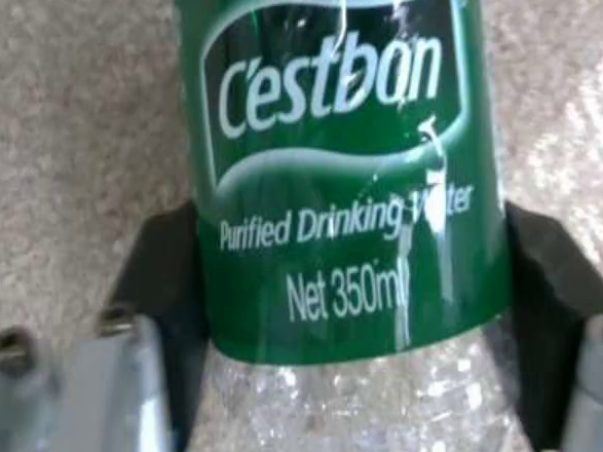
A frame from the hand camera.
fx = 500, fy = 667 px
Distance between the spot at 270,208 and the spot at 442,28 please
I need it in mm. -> 39 mm
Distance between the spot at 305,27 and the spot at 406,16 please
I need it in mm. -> 17 mm
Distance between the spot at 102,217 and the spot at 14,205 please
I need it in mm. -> 20 mm
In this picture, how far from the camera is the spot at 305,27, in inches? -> 3.4 in
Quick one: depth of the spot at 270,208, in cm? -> 9.0 cm
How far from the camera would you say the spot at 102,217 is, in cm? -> 12.3 cm
